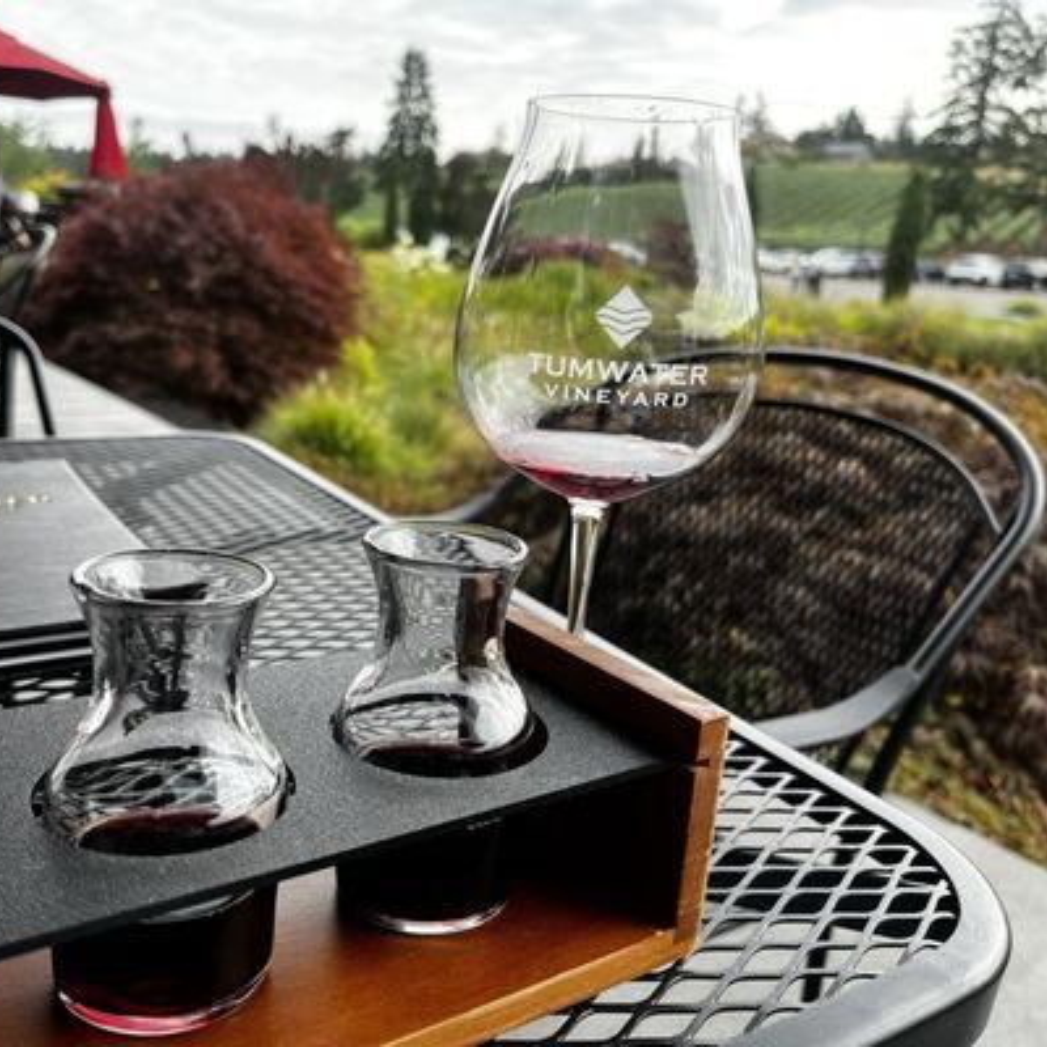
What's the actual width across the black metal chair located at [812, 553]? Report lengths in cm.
49.4 centimeters
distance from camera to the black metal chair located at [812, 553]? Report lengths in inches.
68.6 inches
